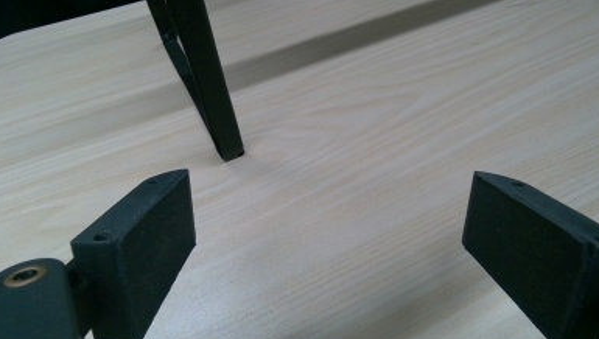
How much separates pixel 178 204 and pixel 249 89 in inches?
9.23

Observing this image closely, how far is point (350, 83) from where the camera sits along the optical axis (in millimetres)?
298

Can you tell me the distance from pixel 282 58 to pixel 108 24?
0.325 m

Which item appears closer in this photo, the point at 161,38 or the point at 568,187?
the point at 568,187

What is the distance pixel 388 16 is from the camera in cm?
40.2

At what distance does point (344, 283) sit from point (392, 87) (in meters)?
0.183

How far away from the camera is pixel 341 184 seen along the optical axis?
0.211 m

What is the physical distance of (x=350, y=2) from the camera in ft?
1.484

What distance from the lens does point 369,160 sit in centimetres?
22.3

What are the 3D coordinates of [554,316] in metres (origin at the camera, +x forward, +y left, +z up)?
(0.072, -0.055, -0.032)

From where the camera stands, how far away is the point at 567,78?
0.268 metres

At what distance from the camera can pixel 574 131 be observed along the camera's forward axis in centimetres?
22.3

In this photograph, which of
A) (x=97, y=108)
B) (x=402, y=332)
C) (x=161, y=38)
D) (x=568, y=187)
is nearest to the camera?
(x=402, y=332)

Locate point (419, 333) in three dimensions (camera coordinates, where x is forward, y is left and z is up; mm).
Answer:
(143, -51, -70)

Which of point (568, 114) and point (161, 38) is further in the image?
point (161, 38)

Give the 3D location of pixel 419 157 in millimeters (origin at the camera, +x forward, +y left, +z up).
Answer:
(220, -78, 8)

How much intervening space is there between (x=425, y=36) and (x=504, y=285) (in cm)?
32.2

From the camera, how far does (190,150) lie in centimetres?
25.3

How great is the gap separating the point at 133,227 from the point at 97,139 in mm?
249

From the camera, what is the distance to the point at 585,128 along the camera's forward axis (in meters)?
0.223

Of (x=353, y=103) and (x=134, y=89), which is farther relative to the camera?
(x=134, y=89)

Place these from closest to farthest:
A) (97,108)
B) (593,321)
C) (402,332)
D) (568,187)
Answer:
(593,321) < (402,332) < (568,187) < (97,108)

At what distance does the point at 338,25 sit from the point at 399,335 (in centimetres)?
35.0
